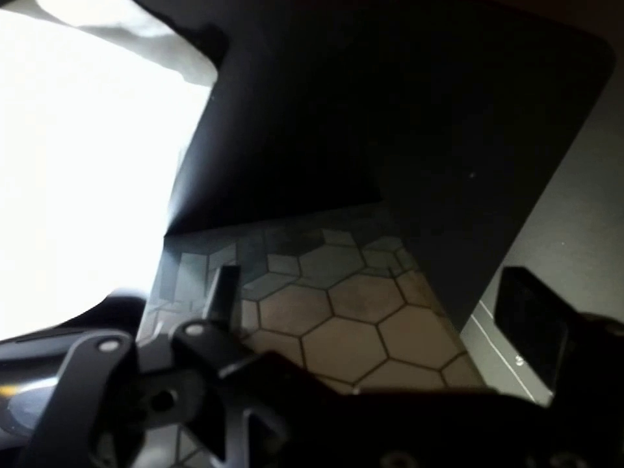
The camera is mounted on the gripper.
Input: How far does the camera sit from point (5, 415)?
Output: Somewhere near 23.0 centimeters.
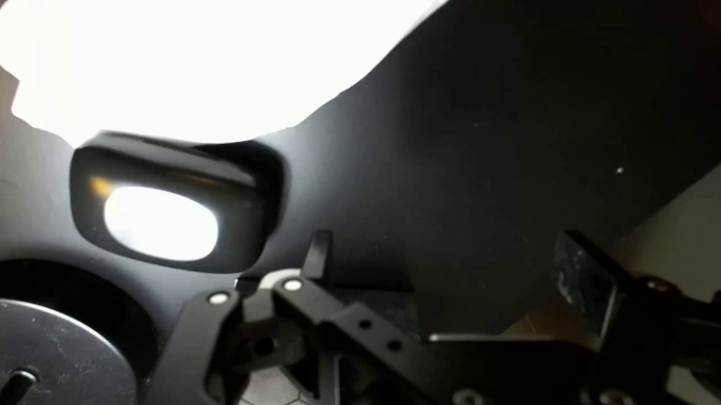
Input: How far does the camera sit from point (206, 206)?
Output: Somewhere near 18.7 centimeters.
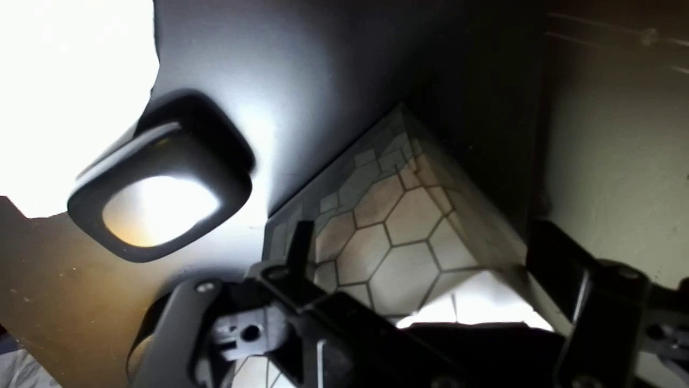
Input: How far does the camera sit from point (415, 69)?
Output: Somewhere near 20.4 centimeters.
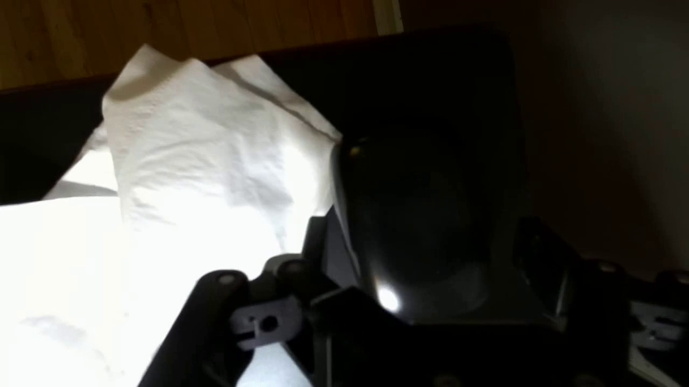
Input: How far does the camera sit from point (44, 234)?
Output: Somewhere near 16.5 centimeters.
